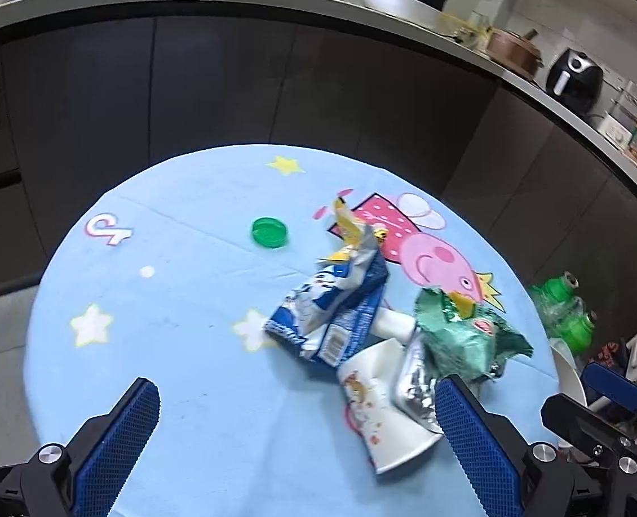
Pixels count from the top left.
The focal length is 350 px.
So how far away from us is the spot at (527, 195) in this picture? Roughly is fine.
approximately 51 inches

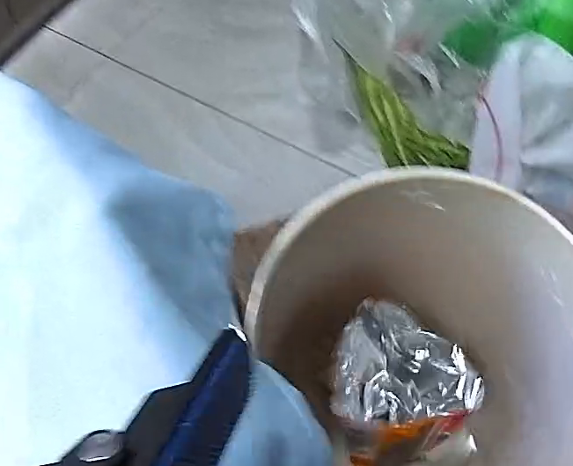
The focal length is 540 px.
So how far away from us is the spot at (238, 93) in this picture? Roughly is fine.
approximately 37 inches

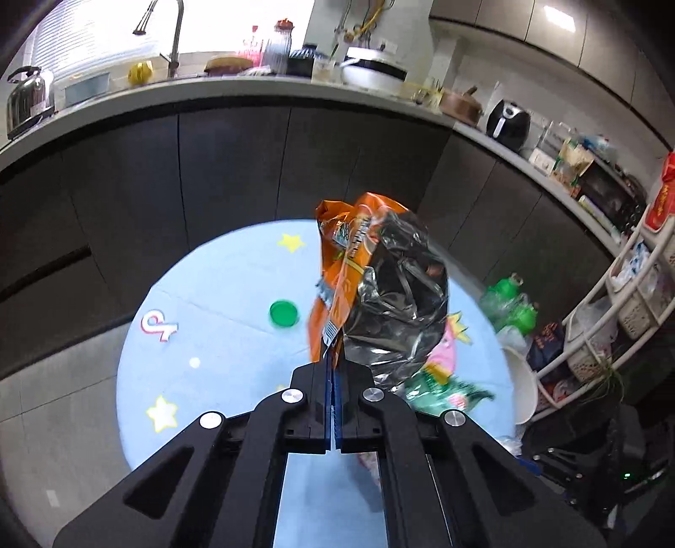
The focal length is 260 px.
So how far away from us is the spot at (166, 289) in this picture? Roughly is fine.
approximately 12 inches

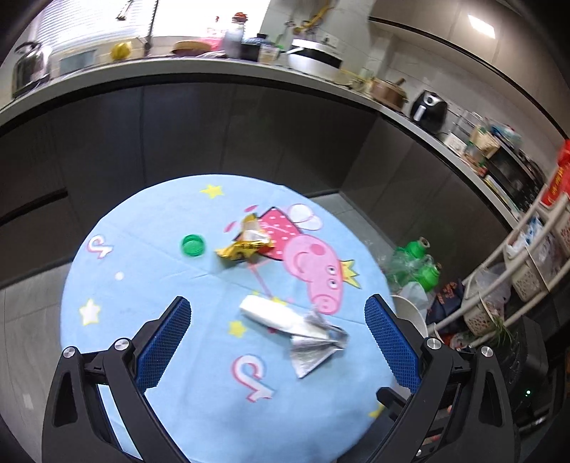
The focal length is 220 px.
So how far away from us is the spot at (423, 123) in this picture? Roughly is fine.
approximately 44 inches

